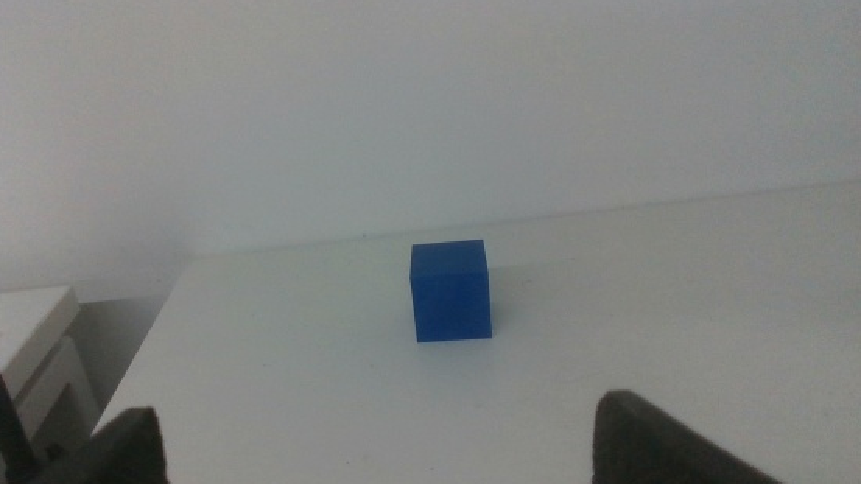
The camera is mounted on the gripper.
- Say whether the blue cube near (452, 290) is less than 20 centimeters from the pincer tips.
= No
